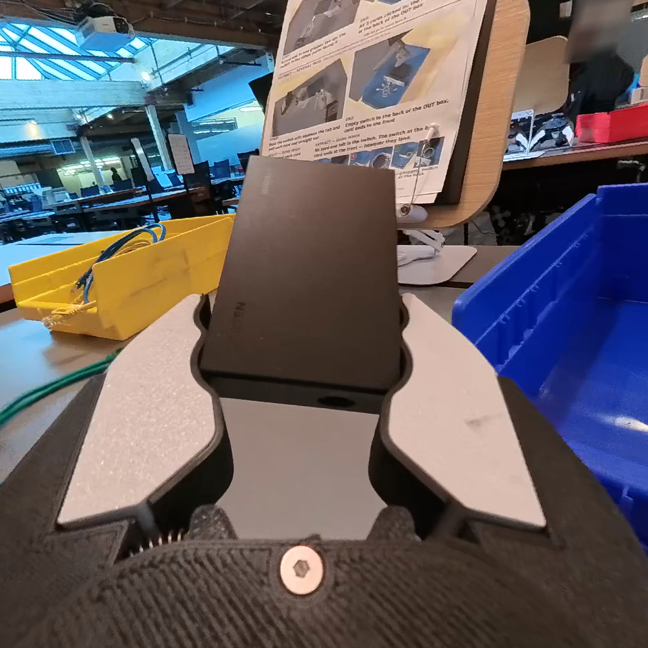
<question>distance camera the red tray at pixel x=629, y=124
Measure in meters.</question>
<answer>1.308 m.</answer>
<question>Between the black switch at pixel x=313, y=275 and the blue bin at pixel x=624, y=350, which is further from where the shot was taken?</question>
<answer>The blue bin.</answer>
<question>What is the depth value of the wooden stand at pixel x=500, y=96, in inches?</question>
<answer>13.6 in.</answer>
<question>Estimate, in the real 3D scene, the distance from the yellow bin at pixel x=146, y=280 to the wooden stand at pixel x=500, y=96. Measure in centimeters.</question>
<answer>43.9 cm.</answer>
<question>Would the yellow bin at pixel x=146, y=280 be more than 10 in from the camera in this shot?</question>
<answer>Yes.</answer>
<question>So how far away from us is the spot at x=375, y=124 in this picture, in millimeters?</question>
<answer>418 mm.</answer>
